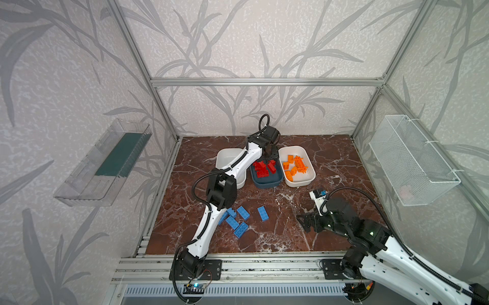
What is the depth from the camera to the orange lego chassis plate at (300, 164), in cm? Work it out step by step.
Physical span ≈ 11.2 cm
Edge pixels: (295, 155), (304, 173)
Apparent span = √((304 − 295)² + (173 − 155)²) = 20 px
Focal length ≈ 190 px
Depth = focal length × physical span ÷ apparent span = 190 × 11.2 ÷ 20 = 106.4 cm
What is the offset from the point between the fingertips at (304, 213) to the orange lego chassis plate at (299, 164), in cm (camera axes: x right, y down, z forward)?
4.4, -18.0, 27.8
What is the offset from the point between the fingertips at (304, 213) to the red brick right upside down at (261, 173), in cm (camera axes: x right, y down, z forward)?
-16.8, -13.1, 26.3
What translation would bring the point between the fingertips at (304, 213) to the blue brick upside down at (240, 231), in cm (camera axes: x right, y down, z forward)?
-26.7, 10.4, 7.7
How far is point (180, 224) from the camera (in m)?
0.871
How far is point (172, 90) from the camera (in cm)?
101.3
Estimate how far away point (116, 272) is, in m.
0.756
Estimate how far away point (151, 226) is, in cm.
87.8
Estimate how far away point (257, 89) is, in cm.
101.8
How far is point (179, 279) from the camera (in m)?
0.726
